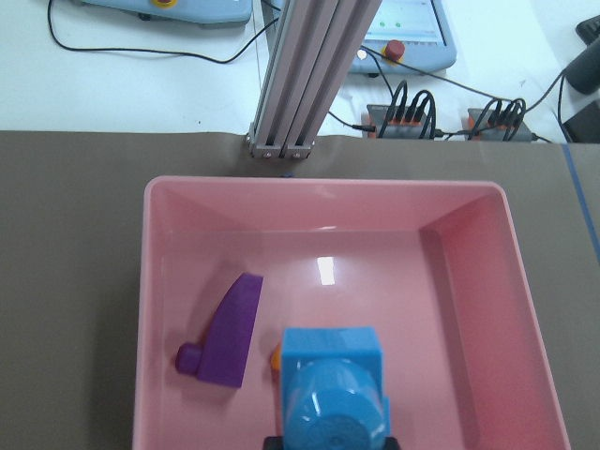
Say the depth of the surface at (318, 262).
45.6 centimeters.
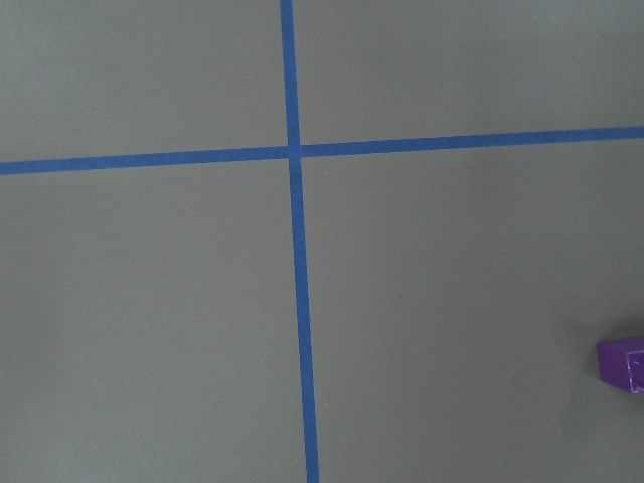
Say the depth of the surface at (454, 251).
37.2 centimeters.
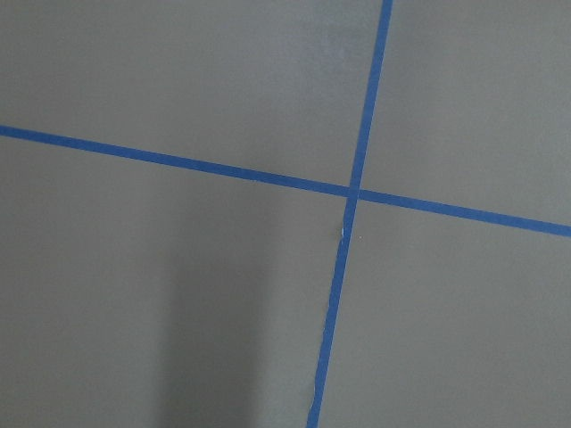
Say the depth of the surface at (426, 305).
38.8 centimeters.
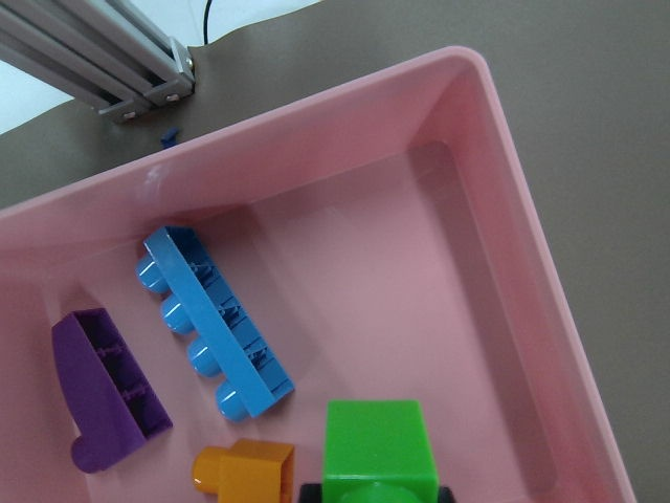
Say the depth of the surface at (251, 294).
32.2 centimeters.
